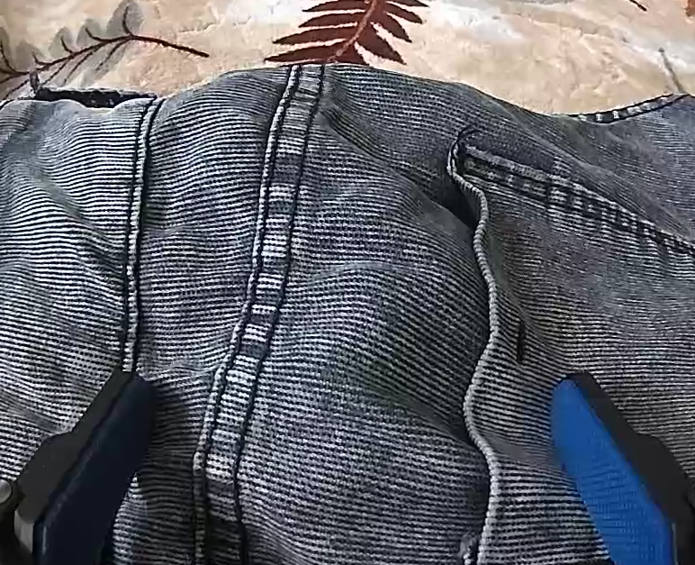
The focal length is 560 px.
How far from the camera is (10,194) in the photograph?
0.440ft

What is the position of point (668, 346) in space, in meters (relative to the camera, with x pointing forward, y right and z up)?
(0.127, 0.084, -0.018)

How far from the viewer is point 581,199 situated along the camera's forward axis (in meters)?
0.145

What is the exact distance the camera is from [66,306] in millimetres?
117

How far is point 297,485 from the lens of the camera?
0.311 ft

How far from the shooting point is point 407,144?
143 millimetres

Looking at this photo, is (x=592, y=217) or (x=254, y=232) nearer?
(x=254, y=232)

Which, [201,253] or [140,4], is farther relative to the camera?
[140,4]

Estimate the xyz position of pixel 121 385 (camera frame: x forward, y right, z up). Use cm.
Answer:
(10.0, -4.4, -2.1)

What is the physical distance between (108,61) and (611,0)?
293mm

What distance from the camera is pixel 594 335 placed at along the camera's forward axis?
0.125 metres

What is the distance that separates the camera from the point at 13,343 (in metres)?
0.112

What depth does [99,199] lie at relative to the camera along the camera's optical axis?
0.129 metres

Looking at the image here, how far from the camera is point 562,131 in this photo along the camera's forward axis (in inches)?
6.57

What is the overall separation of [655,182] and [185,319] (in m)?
0.156

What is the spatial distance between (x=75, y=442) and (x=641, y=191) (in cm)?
16.8

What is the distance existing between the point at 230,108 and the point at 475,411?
0.310 ft

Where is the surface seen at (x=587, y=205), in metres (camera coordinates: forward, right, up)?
(0.145, 0.068, 0.021)

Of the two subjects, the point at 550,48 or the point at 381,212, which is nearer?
the point at 381,212

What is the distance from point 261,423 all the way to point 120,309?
44 millimetres

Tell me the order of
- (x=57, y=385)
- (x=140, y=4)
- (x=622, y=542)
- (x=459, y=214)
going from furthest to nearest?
(x=140, y=4), (x=459, y=214), (x=57, y=385), (x=622, y=542)

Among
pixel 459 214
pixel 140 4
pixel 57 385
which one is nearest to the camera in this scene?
pixel 57 385

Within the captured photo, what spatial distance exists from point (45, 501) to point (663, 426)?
0.128 m
